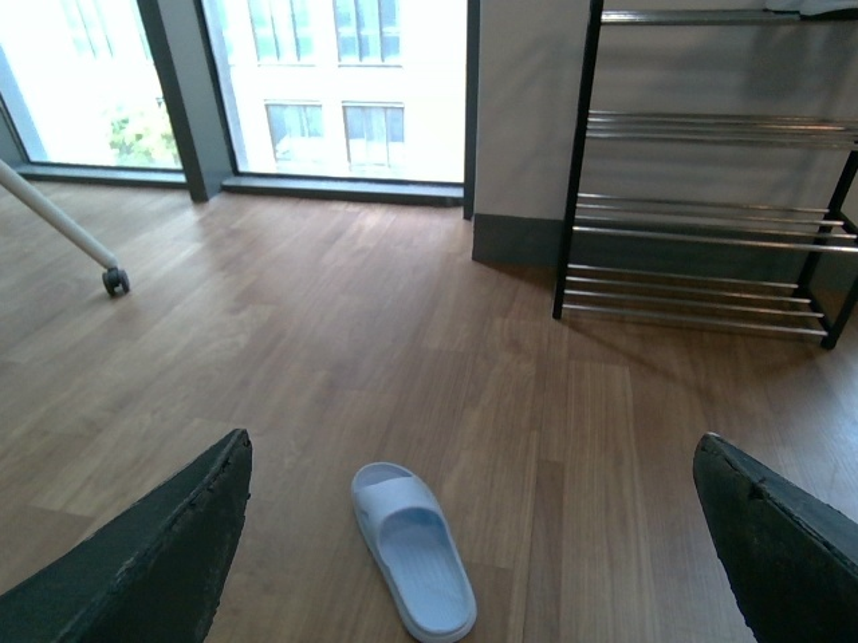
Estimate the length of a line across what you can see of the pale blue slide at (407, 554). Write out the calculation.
Physical size ≈ 9.2 cm
Endpoints: (379, 568), (451, 535)
Size in the image = √((451 - 379)² + (568 - 535)²) = 79 px
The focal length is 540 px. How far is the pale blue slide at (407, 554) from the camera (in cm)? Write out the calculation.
Distance from the camera = focal length × physical size / size in the image = 540 × 9.2 / 79 = 62.9 cm
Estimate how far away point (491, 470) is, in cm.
74.9
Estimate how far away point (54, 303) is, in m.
1.157
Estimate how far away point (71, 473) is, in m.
0.752
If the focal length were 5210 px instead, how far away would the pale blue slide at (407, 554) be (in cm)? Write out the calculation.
Distance from the camera = focal length × physical size / size in the image = 5210 × 9.2 / 79 = 606.7 cm
